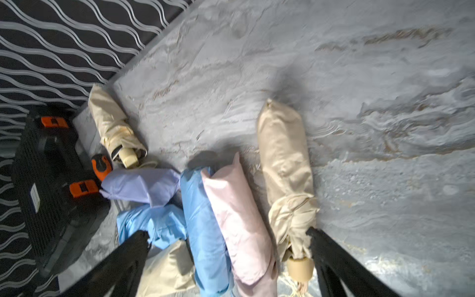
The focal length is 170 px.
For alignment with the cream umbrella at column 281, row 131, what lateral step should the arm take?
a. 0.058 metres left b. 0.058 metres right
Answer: b.
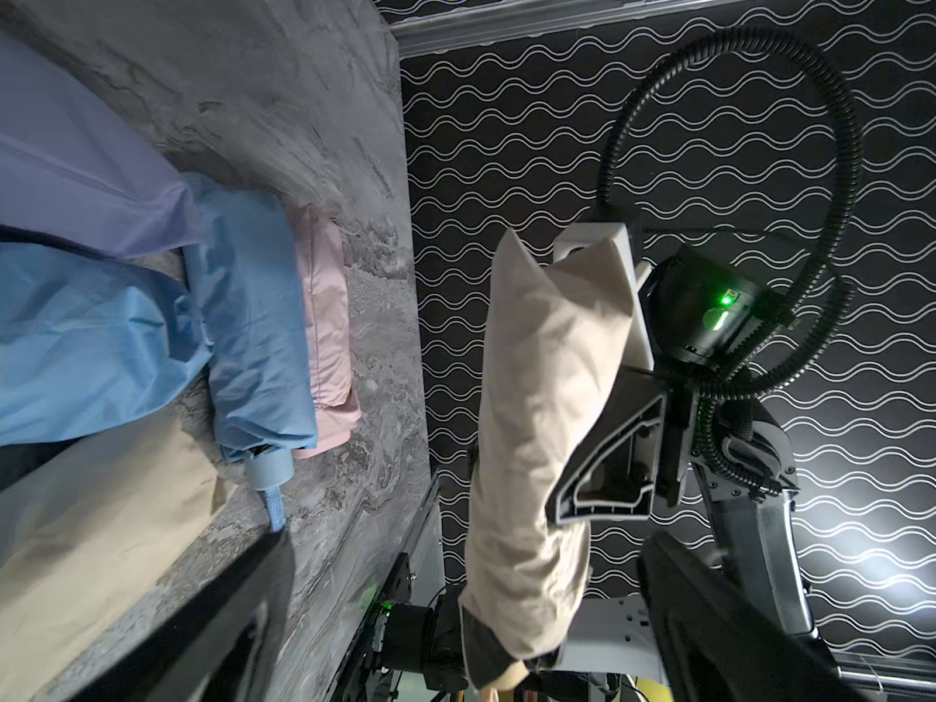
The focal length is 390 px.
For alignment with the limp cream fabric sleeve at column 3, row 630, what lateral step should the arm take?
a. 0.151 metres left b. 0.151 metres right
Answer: a.
